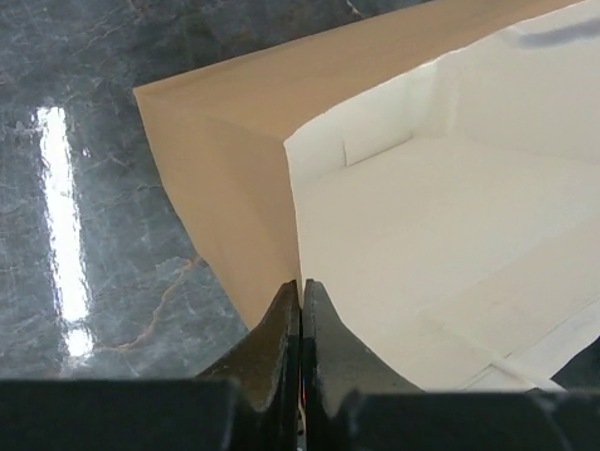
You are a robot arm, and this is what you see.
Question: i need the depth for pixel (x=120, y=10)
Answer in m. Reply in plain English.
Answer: Pixel (x=120, y=10) lies at roughly 0.331 m from the camera.

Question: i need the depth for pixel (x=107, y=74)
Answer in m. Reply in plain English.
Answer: Pixel (x=107, y=74) lies at roughly 0.338 m from the camera.

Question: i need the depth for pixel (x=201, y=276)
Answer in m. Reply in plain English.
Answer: Pixel (x=201, y=276) lies at roughly 0.396 m from the camera.

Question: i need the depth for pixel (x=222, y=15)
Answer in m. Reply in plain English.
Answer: Pixel (x=222, y=15) lies at roughly 0.355 m from the camera.

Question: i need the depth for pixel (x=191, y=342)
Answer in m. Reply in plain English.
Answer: Pixel (x=191, y=342) lies at roughly 0.406 m from the camera.

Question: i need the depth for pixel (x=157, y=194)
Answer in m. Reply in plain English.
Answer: Pixel (x=157, y=194) lies at roughly 0.368 m from the camera.

